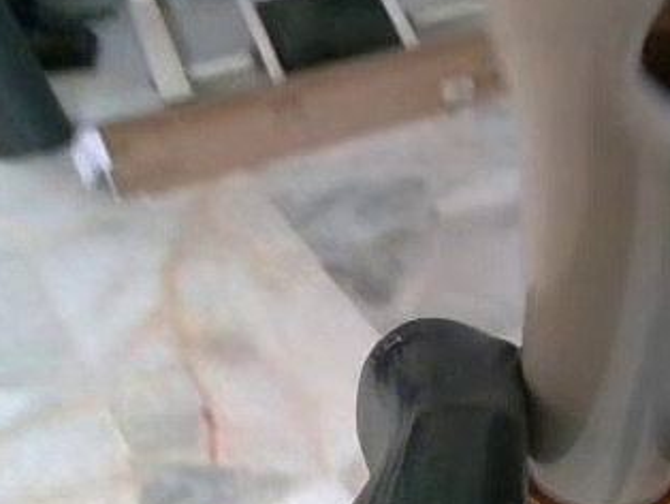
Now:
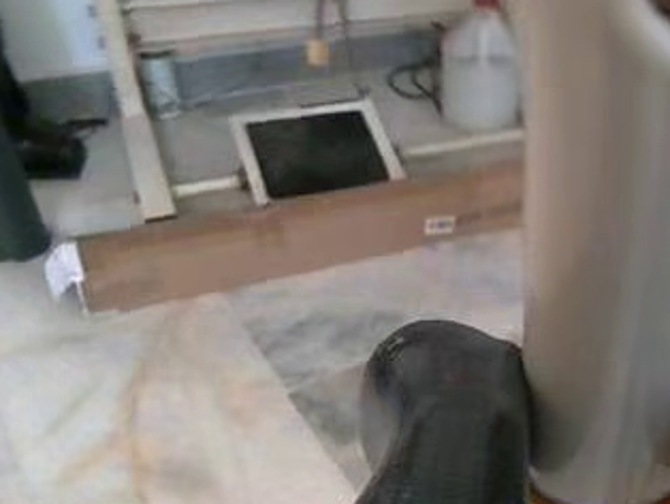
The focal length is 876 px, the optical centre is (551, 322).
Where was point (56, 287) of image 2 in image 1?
[86, 176]
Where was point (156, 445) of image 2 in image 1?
[199, 318]
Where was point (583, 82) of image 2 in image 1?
moved
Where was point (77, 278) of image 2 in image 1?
[106, 167]
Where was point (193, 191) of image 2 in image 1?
[208, 73]
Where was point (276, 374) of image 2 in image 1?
[306, 245]
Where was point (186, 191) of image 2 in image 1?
[202, 73]
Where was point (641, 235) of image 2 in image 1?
moved
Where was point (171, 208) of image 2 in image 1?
[189, 91]
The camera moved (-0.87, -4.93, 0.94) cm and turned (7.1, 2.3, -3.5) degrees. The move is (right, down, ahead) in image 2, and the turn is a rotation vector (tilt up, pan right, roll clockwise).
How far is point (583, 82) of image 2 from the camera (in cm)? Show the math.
In image 1: it moved, so can't triangulate
Depth by eye ≈ 6.5 cm
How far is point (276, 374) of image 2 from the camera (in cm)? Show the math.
In image 1: (306, 245)
Lens distortion: small
Without the rotation = (306, 245) rotated by (-7.1, -2.3, 3.5) degrees = (271, 337)
Parallax in y = 337 − 374 = -37 px
Pixels from centre = 337 − 322 = 15 px
Depth = (focal length × move down − pixels from centre × move ahead) / parallax = (876 × (-4.93) − 15 × 0.94) / (-37) = (-4318.68 − 14.1) / (-37) = -4332.78 / (-37) = 117.1 cm
